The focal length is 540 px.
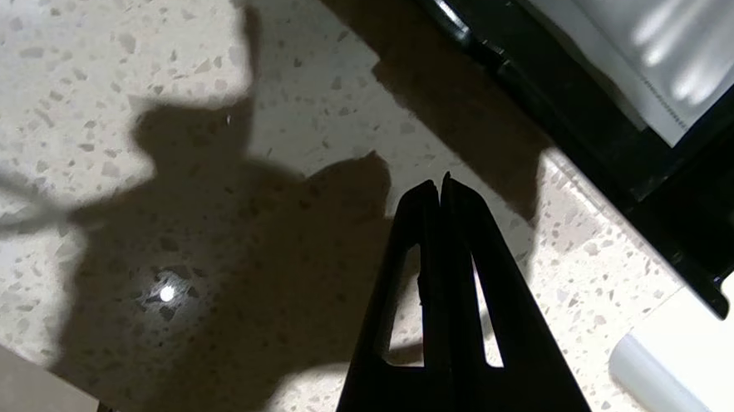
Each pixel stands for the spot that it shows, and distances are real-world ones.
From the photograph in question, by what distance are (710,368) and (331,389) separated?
0.310 m

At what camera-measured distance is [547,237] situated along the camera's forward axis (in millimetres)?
178

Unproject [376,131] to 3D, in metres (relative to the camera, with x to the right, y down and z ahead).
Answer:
(0.003, -0.022, 0.162)

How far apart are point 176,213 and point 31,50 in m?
0.057

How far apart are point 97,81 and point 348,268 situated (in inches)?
3.53

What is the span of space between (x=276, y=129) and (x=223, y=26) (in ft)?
0.100

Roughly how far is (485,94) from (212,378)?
0.132 m

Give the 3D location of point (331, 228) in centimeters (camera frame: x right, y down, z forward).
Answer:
(-1.1, 0.7, 17.2)

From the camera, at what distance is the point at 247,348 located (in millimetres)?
186

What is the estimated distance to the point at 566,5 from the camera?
0.152 meters

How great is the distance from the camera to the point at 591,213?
176mm

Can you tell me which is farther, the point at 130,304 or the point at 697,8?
the point at 130,304

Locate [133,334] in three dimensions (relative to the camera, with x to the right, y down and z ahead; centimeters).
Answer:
(-7.7, 4.3, 18.2)

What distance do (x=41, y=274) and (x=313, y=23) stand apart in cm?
11.4

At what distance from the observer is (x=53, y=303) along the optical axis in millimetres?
176

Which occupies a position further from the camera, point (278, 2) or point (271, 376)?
point (271, 376)

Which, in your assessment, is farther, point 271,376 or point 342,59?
point 271,376

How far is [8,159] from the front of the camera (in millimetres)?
159

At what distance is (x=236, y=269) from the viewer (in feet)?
0.575

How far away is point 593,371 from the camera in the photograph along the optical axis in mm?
200

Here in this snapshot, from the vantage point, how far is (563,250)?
0.180 m
